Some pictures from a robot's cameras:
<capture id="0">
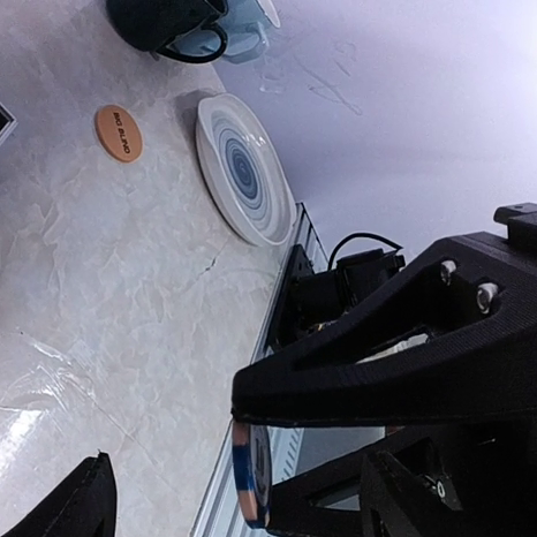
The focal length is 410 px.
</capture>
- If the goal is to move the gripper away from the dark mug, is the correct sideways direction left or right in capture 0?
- right
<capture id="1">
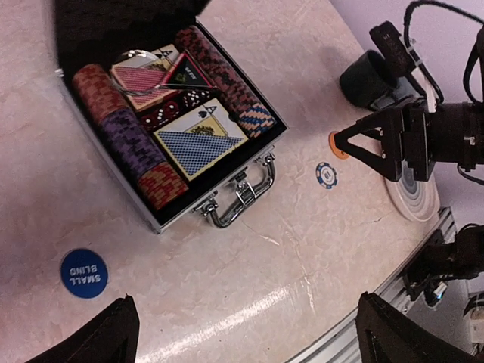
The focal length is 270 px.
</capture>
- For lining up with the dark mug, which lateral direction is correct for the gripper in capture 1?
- right
